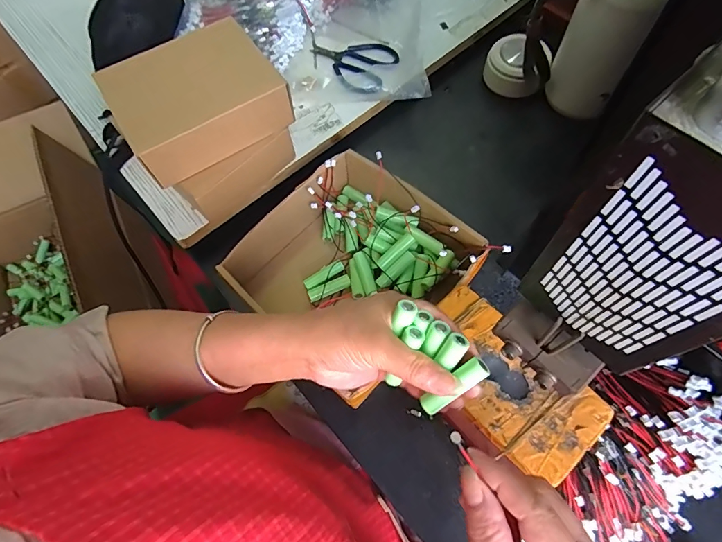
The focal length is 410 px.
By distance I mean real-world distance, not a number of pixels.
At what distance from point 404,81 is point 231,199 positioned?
0.279m

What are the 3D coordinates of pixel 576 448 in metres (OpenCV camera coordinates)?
(0.157, 0.129, 0.297)

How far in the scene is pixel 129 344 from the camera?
0.311 meters

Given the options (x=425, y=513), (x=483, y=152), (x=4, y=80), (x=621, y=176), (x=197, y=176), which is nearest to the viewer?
(x=621, y=176)

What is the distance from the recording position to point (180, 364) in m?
0.310

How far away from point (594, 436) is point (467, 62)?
52.9 cm

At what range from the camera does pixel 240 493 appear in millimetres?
230

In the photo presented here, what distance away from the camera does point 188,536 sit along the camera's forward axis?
19.0 cm

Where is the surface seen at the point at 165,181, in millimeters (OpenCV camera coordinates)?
(-203, -93, 423)

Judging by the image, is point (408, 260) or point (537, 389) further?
point (408, 260)

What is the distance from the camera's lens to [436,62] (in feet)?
1.864

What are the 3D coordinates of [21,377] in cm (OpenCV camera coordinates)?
(-20.5, 6.4, 24.6)

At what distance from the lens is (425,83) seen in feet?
1.680

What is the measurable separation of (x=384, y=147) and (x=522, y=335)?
0.389m

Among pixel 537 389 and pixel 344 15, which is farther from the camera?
pixel 344 15

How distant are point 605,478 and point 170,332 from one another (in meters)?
0.361

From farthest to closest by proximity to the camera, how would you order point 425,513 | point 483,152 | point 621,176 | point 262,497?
point 483,152
point 425,513
point 262,497
point 621,176

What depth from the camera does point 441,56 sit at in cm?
56.4

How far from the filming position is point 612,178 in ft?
0.433

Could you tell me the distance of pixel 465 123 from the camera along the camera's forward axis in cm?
56.2

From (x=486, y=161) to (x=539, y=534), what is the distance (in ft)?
1.456

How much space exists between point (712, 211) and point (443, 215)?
0.316 meters

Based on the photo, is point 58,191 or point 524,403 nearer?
point 524,403
